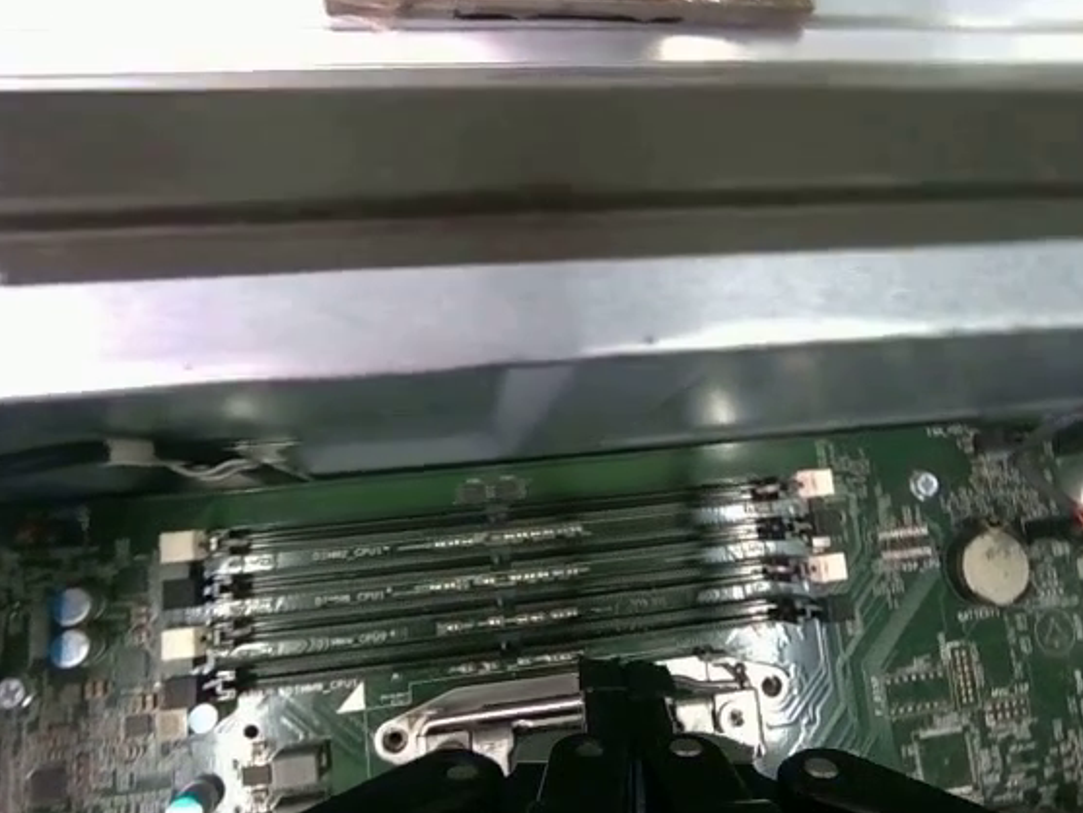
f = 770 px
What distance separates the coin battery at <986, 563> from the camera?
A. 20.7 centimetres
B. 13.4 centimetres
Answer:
A
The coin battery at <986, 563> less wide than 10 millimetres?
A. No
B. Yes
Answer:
A
